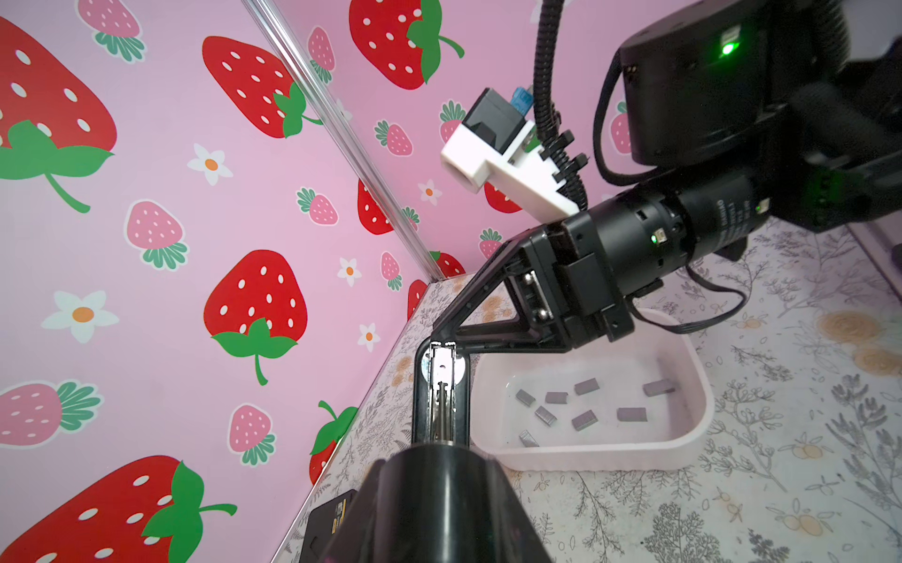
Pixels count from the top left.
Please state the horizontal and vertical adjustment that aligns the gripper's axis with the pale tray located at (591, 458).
Right: 15.1 cm and down: 18.2 cm.
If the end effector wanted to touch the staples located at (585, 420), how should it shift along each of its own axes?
Right: 17.9 cm, down: 20.6 cm and forward: 21.0 cm.
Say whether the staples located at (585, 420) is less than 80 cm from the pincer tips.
Yep.
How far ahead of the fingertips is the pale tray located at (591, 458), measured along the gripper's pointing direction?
About 14.4 cm.
